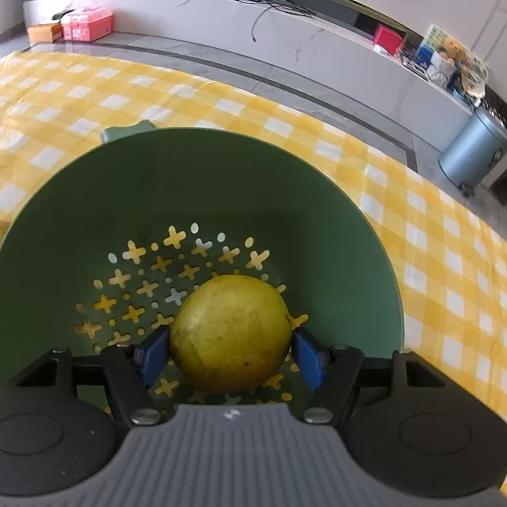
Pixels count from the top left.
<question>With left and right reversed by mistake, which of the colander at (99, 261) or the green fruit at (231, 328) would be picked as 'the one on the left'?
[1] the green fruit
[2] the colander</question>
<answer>[1]</answer>
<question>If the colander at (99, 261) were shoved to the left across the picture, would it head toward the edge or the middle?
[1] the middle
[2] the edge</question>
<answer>[2]</answer>
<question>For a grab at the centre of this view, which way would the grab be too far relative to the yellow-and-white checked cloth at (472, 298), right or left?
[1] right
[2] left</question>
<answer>[2]</answer>
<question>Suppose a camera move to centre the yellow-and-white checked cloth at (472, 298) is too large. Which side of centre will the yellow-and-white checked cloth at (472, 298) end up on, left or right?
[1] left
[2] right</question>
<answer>[1]</answer>
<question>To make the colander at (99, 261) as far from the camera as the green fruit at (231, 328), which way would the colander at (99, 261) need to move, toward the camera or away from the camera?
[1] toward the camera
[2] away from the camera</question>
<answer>[1]</answer>
